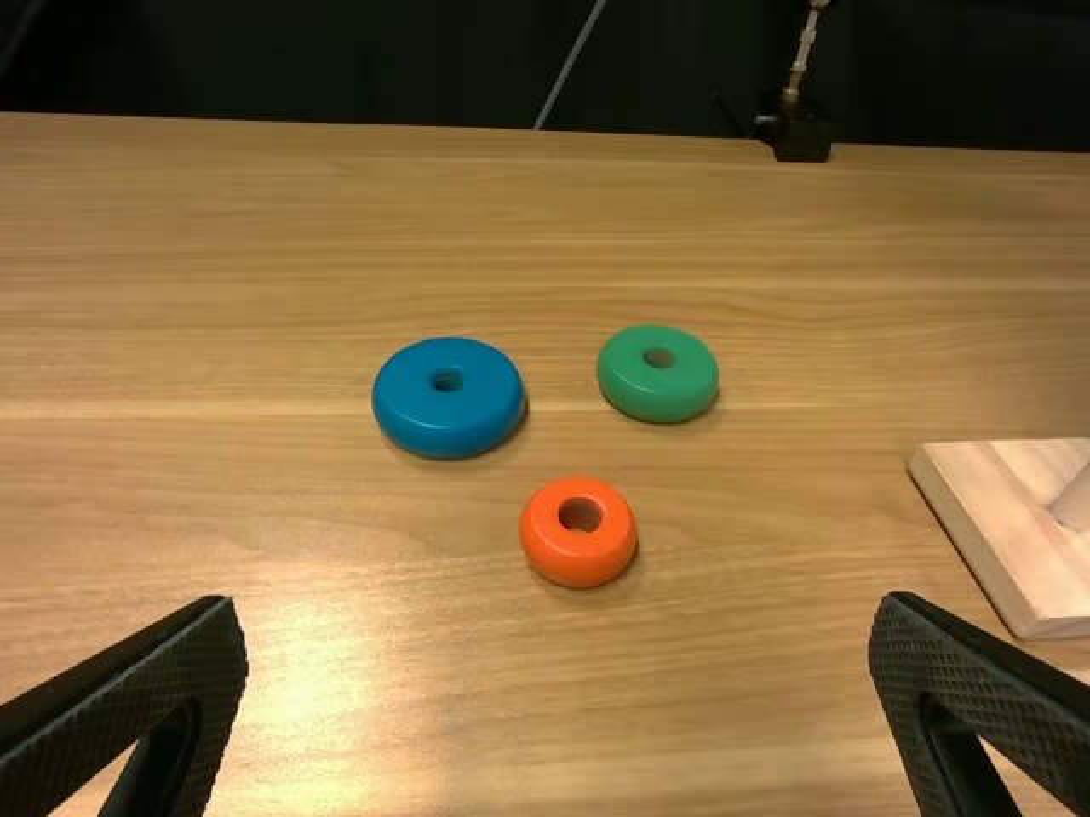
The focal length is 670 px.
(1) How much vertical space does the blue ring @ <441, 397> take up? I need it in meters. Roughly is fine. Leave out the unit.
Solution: 0.02
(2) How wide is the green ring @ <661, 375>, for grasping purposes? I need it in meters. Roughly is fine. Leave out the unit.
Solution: 0.05
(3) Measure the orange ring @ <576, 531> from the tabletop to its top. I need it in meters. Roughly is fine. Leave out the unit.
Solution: 0.02
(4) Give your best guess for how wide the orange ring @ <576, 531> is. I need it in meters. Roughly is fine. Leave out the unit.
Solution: 0.04
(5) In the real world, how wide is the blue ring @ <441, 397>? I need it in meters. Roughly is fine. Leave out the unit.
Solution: 0.07
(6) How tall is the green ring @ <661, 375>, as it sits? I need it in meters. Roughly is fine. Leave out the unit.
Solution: 0.02
